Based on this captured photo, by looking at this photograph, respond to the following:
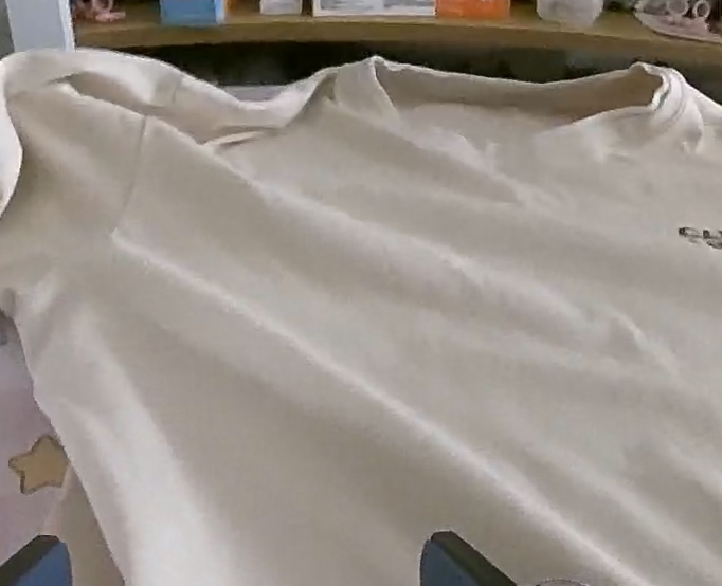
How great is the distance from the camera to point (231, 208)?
0.36m

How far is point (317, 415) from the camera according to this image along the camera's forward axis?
10.51 inches

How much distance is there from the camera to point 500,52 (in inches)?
22.53

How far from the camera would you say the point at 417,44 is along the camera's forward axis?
0.56m

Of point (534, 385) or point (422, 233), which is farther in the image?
point (422, 233)

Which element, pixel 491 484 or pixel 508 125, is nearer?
pixel 491 484

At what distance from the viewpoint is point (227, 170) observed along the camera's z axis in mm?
362

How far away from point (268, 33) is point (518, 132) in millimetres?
186

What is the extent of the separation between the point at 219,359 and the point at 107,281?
7.2 centimetres

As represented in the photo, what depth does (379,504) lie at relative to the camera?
0.777ft

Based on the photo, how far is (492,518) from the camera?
0.23 metres

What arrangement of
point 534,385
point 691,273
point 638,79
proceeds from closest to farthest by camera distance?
point 534,385 → point 691,273 → point 638,79

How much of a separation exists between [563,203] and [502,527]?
0.21 meters

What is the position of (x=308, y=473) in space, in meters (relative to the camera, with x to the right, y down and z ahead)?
(-0.016, 0.057, 0.246)

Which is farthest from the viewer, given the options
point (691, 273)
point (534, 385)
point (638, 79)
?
point (638, 79)

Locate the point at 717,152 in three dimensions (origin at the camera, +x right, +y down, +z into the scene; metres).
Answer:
(0.229, -0.092, 0.467)

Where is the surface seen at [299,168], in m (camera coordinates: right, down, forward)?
(-0.032, -0.066, 0.413)

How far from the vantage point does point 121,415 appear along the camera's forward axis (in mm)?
261

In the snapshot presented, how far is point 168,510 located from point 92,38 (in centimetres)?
39.1

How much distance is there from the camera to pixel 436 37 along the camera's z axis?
1.767 feet

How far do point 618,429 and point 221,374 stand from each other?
5.65 inches

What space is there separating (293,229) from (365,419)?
11.7cm

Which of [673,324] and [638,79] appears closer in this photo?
[673,324]
